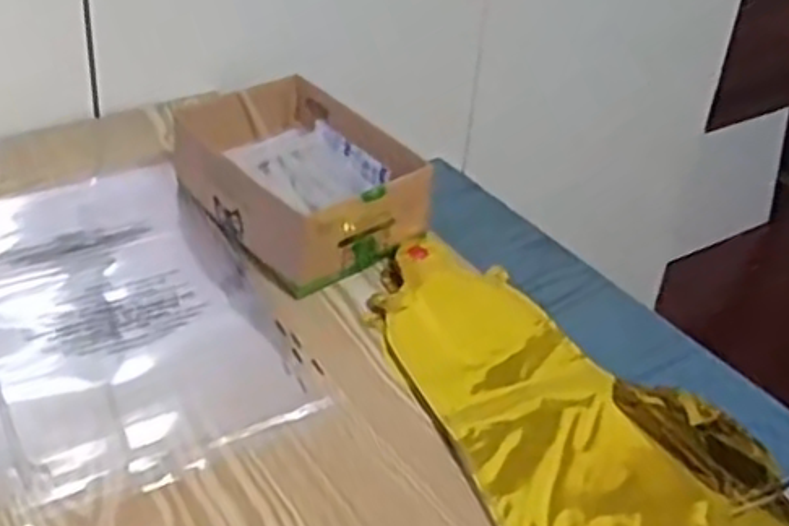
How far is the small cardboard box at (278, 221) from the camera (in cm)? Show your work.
Edges: (206, 99), (389, 256)
Real size ≈ 18.8 cm
Size in pixels = √((389 - 206)² + (256 - 99)²) = 241 px
Focal length ≈ 920 px
Distance from the camera = focal length × real size / size in pixels = 920 × 18.8 / 241 = 71.8 cm
